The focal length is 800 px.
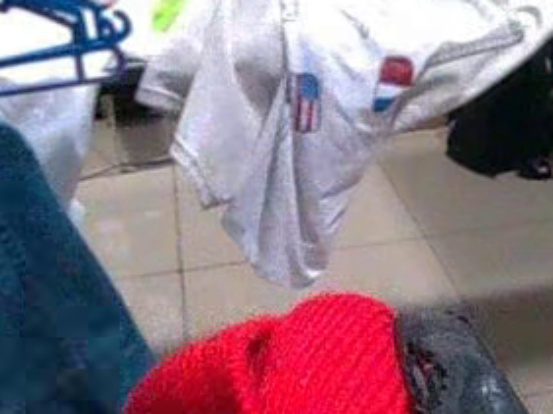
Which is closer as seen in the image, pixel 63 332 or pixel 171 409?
pixel 171 409

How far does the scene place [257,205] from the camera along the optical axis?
713mm

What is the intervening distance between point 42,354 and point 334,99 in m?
0.319

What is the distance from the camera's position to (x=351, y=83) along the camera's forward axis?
0.674 metres

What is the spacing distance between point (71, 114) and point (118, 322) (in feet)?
0.691

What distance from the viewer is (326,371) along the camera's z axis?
0.066 meters

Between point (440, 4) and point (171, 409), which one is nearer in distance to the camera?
point (171, 409)

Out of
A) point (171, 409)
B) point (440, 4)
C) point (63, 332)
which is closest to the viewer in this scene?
point (171, 409)

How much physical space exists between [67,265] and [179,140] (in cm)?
19.3

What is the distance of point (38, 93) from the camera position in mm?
628

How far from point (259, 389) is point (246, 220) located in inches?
25.81

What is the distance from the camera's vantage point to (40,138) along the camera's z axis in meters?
0.659

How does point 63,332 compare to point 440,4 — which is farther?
point 440,4

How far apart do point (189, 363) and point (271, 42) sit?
631mm

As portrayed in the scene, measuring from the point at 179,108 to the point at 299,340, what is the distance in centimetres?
62.8

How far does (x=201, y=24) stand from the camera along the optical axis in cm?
69.1

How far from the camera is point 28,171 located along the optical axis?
0.475m

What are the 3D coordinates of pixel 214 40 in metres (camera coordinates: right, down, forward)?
(-0.050, -0.137, 0.680)

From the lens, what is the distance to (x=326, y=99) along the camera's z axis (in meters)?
0.679

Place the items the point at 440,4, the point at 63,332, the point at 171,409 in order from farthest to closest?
1. the point at 440,4
2. the point at 63,332
3. the point at 171,409

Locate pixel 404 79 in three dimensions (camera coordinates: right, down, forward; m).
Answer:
(0.107, -0.105, 0.669)

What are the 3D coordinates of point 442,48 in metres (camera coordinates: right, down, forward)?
(0.140, -0.132, 0.678)

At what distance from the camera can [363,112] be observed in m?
0.678
